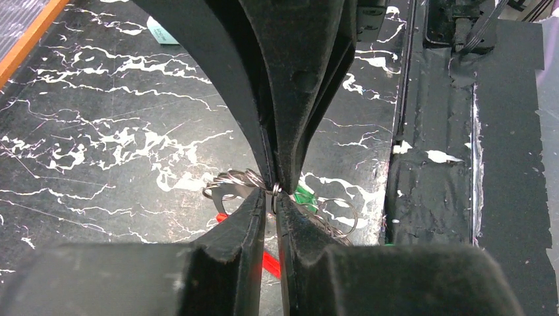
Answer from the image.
Give me the depth of the point at [144, 124]. Tell me briefly.
Answer: Around 31.2 centimeters.
the depth at the point at [124, 232]? Tell me briefly.
Answer: Depth: 26.6 centimeters.
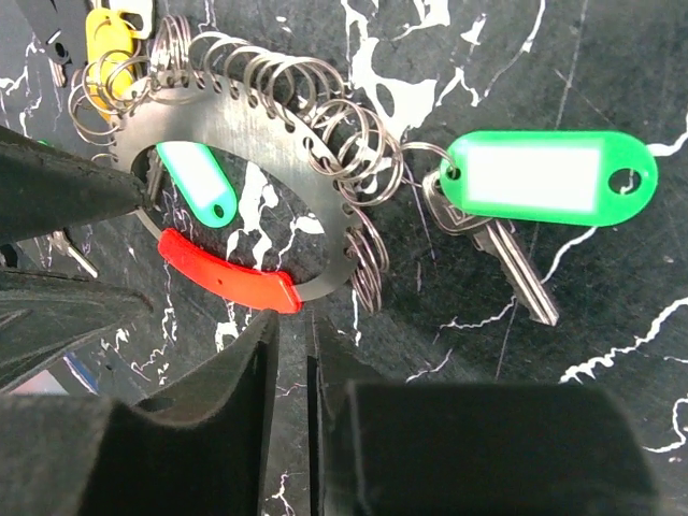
Give me the depth of the point at [86, 96]. Tell me briefly.
Answer: Around 21.2 centimeters.
the depth at the point at [685, 172]? Tell me briefly.
Answer: Depth: 10.4 centimeters.
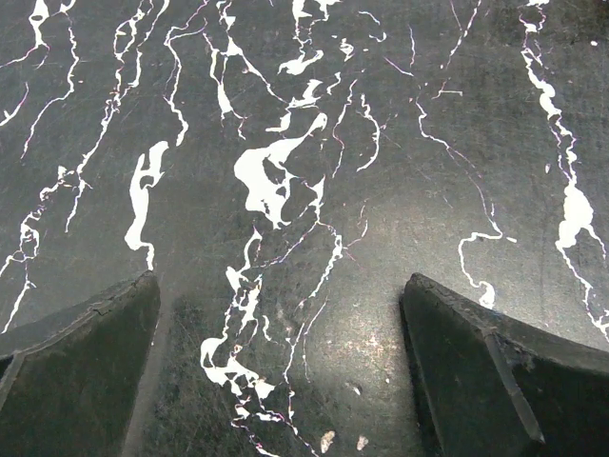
Give me the depth of the point at [73, 347]. Tell me briefly.
Answer: Around 8.7 centimeters.
the depth at the point at [471, 280]? Tell me briefly.
Answer: Depth: 15.6 centimeters.
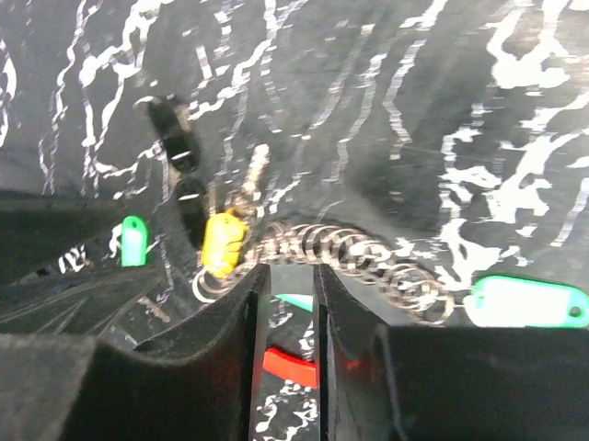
Give me the depth of the point at [190, 101]. Tell me briefly.
Answer: Around 23.6 centimeters.
the depth at the point at [584, 130]? Tell me briefly.
Answer: Depth: 15.1 centimeters.
